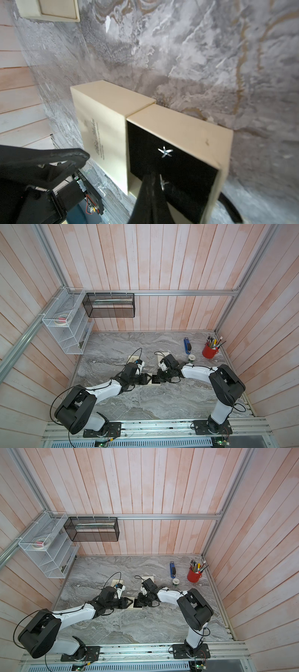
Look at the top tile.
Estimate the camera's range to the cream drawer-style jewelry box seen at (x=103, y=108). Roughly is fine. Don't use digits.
Nine centimetres.
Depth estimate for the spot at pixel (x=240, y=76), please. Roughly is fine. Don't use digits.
Six centimetres.
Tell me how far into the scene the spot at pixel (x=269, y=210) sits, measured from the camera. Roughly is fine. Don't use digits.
Seven centimetres.
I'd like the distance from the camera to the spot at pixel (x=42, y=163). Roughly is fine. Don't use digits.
Eleven centimetres.
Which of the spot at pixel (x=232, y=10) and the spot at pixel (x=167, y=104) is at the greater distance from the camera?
The spot at pixel (x=167, y=104).
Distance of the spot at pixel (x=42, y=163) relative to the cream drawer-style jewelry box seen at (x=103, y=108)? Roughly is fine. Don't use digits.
Seven centimetres.
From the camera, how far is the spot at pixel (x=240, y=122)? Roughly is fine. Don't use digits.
Seven centimetres.
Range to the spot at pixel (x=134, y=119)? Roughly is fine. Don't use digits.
Eight centimetres.
